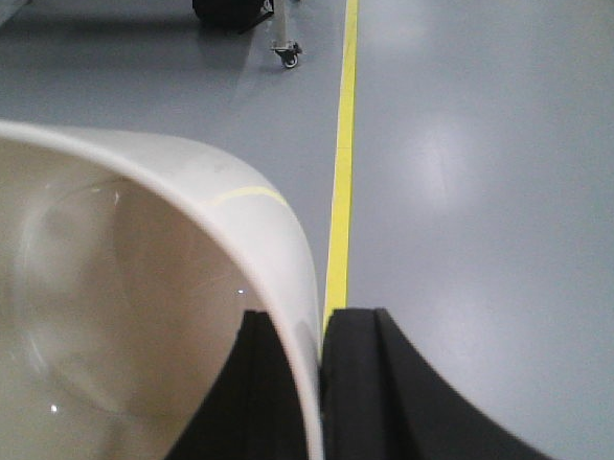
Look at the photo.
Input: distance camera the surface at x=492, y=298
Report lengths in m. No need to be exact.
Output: Looks like 1.3 m.
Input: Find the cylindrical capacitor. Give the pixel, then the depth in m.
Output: I'd need a view that shows the cylindrical capacitor, and this one doesn't.
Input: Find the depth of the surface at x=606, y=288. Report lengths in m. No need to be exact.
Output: Somewhere near 1.3 m.
